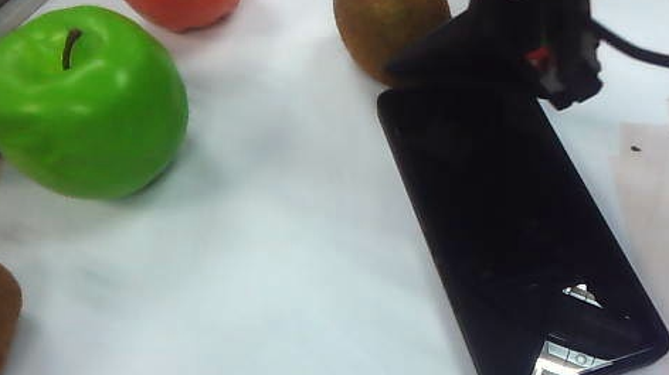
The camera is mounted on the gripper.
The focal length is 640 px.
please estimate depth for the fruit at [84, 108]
25.0 cm

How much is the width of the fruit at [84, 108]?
7.7 cm

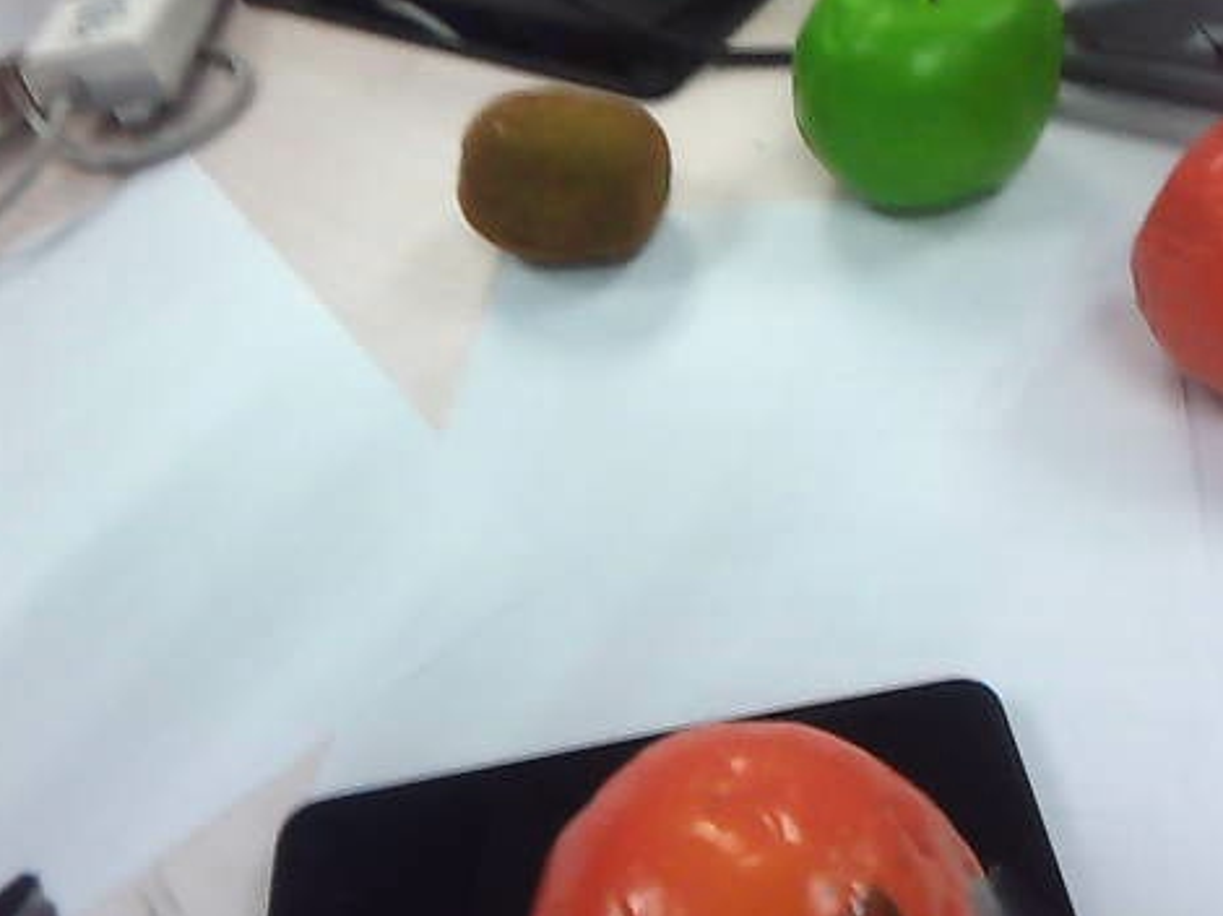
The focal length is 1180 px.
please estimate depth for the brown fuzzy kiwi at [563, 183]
36.9 cm

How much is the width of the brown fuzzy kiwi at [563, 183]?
6.8 cm

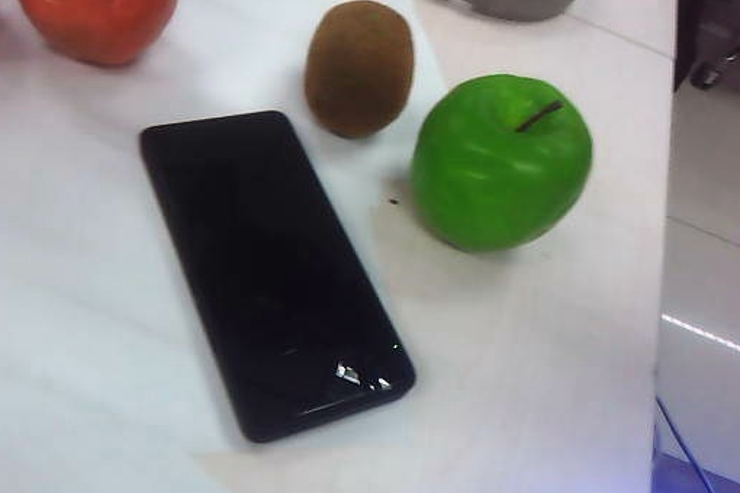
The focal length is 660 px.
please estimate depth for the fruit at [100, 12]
30.7 cm

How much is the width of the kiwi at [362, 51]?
5.4 cm

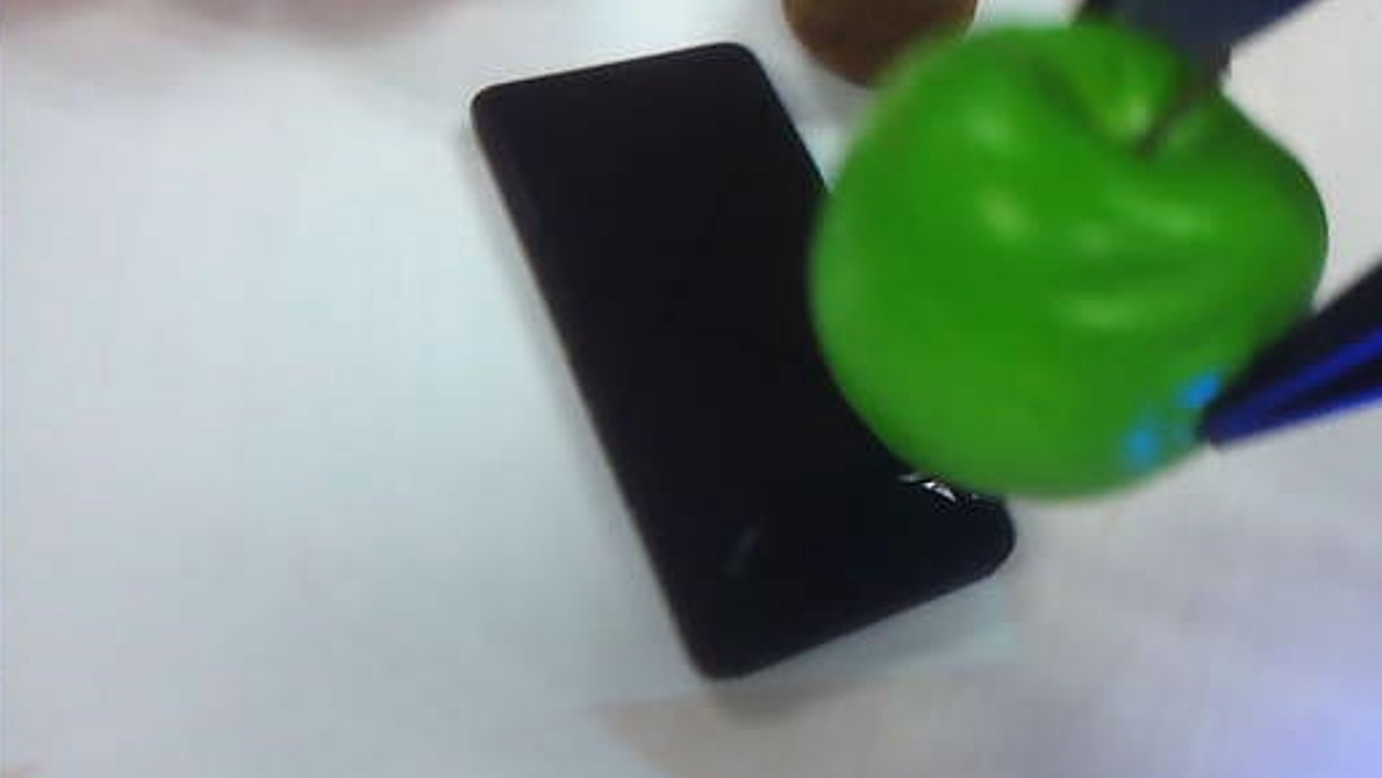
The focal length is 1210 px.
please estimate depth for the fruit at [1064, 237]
17.5 cm

